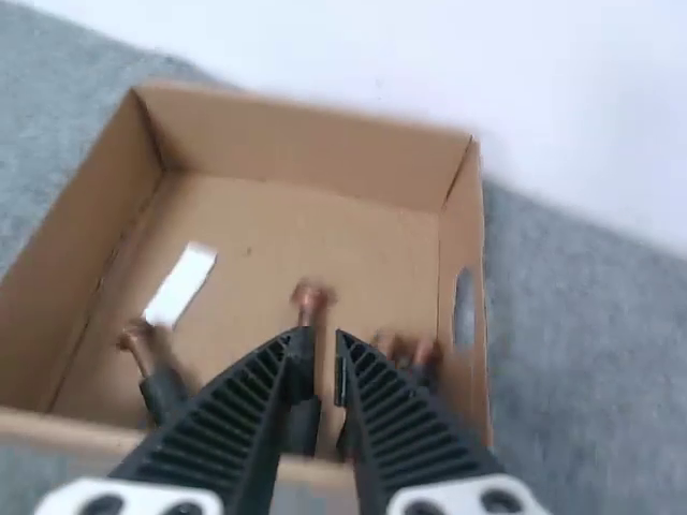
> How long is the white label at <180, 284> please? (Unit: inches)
approx. 2.0 inches
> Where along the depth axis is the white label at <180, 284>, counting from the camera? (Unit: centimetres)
approx. 26.6 centimetres
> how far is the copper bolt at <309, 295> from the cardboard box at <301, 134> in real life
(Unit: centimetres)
approx. 9.4 centimetres
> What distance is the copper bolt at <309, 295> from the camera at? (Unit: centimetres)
approx. 25.6 centimetres
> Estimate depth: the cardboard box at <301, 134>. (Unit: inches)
approx. 11.0 inches
